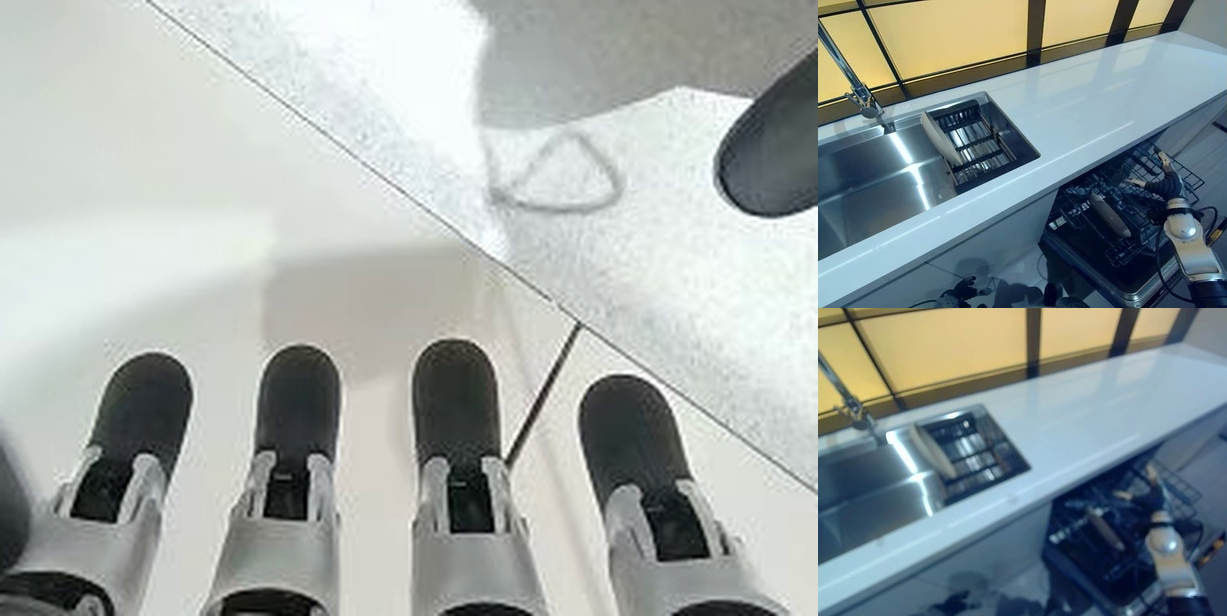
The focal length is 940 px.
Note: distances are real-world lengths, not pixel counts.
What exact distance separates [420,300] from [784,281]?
255 millimetres

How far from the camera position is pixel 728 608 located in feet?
0.29

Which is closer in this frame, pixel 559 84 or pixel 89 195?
pixel 89 195

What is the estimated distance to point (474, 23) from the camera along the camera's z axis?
22.30 inches

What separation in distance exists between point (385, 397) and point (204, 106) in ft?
0.70

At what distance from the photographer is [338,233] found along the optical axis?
0.41 metres

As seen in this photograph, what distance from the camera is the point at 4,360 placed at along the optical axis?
0.22m

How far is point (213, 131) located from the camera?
434 mm

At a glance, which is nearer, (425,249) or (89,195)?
(89,195)

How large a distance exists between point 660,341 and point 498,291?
0.505 feet

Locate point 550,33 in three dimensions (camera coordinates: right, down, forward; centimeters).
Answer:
(7.7, -15.2, 55.9)

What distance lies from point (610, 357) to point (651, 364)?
10.7 cm

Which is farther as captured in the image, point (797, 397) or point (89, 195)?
point (797, 397)

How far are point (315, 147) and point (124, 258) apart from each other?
0.680 feet

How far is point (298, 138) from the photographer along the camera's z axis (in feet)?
1.63

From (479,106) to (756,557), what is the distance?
30.2 cm

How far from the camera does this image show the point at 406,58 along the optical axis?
57.9 cm

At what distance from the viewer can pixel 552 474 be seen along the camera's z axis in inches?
13.38

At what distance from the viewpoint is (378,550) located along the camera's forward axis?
0.796 ft

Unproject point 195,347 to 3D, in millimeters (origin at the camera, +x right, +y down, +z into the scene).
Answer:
(-63, 11, 272)

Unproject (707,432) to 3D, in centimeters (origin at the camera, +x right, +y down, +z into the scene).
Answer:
(14.4, 6.2, 47.5)
